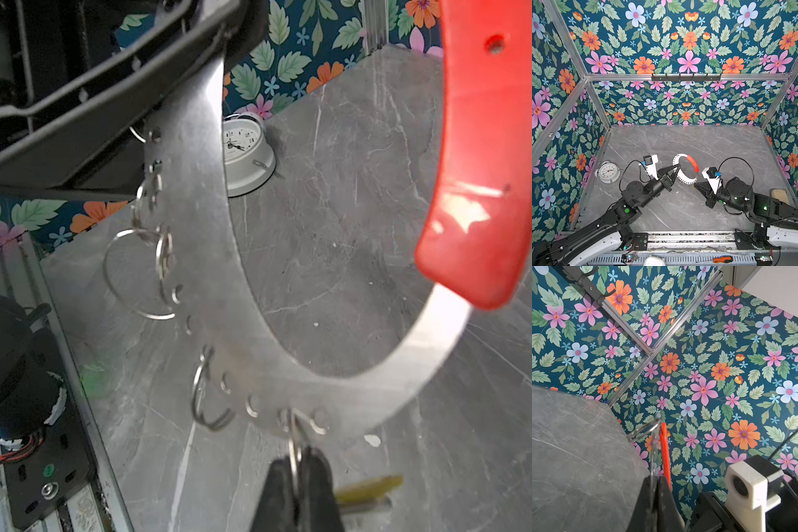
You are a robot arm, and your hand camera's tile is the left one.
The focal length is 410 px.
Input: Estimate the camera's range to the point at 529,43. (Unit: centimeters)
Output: 6.1 cm
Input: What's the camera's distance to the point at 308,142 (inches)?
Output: 24.8 in
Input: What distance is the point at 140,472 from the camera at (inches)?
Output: 15.0 in
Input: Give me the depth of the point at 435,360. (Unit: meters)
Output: 0.072 m
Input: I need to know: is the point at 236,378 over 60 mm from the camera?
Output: Yes
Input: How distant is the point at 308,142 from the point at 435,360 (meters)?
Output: 0.593 m
